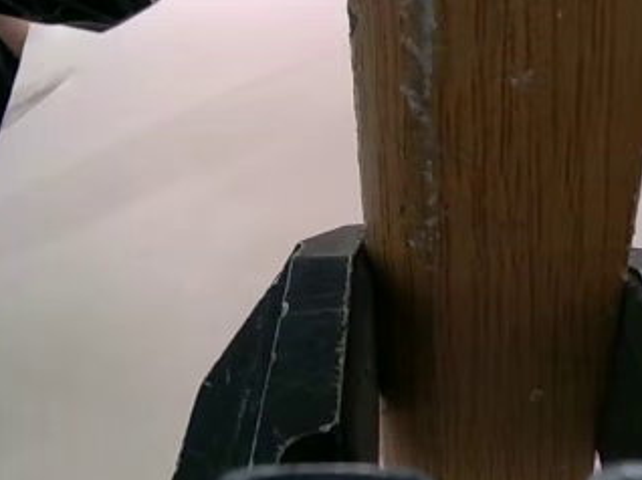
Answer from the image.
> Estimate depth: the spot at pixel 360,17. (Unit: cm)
7.5 centimetres
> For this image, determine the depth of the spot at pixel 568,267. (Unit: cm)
8.1 centimetres
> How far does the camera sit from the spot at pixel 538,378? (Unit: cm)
8.9 centimetres
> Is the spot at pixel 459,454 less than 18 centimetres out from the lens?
yes
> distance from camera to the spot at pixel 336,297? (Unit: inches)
3.2 inches
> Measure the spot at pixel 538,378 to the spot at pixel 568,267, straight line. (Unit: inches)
0.6 inches
